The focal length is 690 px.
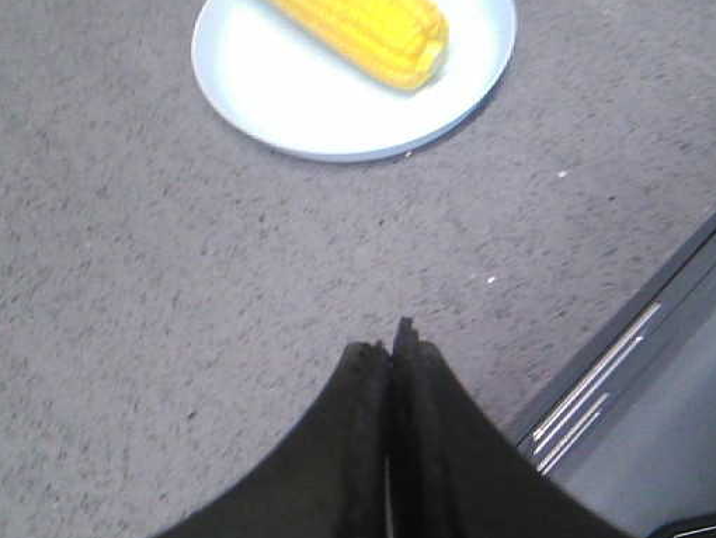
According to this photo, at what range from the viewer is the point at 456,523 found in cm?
6.9

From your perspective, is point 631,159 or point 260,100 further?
point 260,100

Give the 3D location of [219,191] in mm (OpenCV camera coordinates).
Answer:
(-73, -41, 366)

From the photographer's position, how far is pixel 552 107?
14.35 inches

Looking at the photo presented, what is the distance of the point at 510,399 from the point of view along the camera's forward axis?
295 mm

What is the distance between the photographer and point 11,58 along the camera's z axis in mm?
436

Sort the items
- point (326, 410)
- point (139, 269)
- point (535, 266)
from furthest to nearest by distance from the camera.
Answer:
point (139, 269) > point (535, 266) > point (326, 410)

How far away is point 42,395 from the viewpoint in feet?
1.067

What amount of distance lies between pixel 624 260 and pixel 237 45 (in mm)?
250

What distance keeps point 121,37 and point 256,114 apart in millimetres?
121

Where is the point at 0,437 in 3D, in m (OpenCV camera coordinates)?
(-0.157, 0.074, 0.319)

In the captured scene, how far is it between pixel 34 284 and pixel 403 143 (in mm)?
197

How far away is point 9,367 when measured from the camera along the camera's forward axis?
1.097 ft

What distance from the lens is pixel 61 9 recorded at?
45.2cm

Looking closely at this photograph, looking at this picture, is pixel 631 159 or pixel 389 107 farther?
pixel 389 107

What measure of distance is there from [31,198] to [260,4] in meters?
0.174

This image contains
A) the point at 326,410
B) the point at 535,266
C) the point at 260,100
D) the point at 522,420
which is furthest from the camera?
the point at 260,100

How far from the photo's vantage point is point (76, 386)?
12.79 inches

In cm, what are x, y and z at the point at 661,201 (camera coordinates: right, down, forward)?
(14.8, -3.3, 32.9)

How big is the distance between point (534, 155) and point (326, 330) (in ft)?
0.462

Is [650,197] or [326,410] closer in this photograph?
[326,410]

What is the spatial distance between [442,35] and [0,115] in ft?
0.856

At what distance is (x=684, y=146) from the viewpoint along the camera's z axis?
0.342 metres
